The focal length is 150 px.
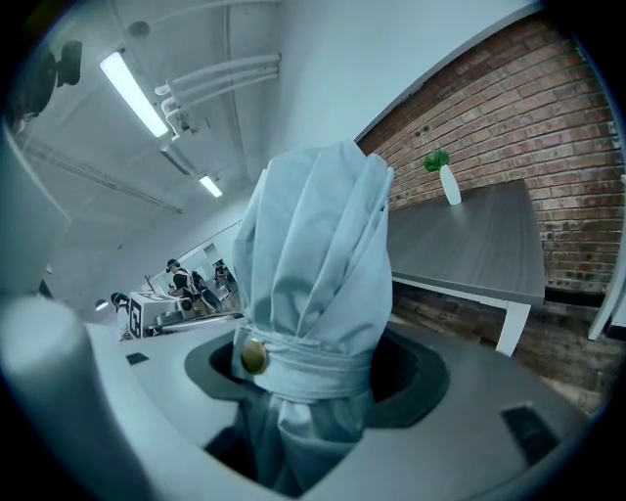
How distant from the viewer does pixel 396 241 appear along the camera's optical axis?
629 millimetres

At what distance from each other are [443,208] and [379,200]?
859 mm

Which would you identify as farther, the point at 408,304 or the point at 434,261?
the point at 408,304

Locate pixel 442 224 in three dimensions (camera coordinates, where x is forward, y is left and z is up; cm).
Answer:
(50.2, -54.2, 9.7)

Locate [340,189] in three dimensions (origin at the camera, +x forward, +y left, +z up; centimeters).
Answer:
(8.2, -1.6, 3.4)

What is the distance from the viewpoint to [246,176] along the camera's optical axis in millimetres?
4126

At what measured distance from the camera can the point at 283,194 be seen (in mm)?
87

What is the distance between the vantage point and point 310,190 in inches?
3.24

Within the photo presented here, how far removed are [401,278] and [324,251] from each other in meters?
0.441

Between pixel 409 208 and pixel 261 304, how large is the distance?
1198mm

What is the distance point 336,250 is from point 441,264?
424 mm

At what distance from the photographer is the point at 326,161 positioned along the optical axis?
3.31 inches

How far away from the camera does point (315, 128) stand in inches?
51.32

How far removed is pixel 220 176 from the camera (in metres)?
3.261

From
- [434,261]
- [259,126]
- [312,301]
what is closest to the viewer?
[312,301]

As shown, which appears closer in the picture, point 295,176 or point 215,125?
point 295,176

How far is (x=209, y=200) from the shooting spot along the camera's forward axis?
4.029m

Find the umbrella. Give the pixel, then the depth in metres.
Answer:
(315, 256), 0.079 metres
